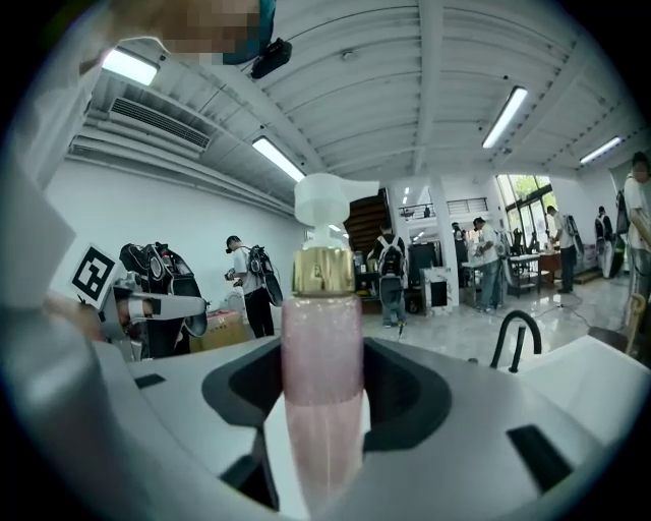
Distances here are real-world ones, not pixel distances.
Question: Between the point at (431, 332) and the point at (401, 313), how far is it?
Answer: ~0.52 m

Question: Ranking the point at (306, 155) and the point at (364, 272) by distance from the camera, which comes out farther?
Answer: the point at (364, 272)

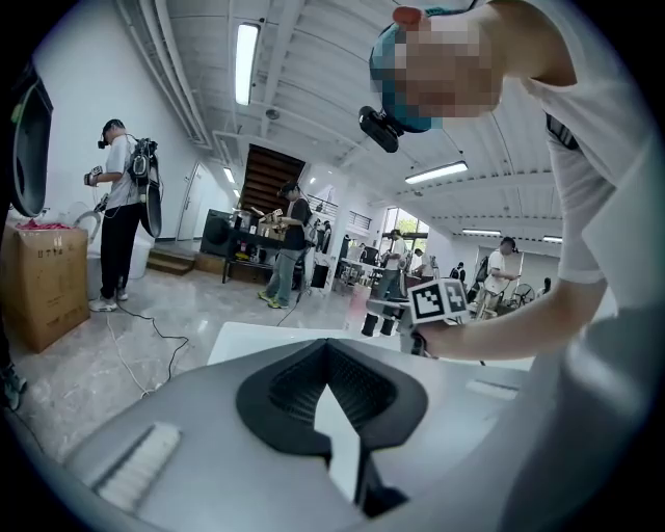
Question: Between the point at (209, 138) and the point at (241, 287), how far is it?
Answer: ~3.17 m

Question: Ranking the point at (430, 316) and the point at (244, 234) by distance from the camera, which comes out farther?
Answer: the point at (244, 234)

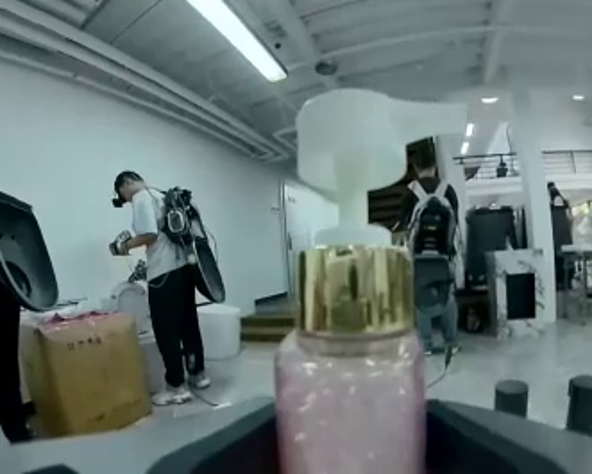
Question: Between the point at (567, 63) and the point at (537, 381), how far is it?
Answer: ~3.44 m

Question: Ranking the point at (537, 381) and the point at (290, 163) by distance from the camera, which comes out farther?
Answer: the point at (290, 163)

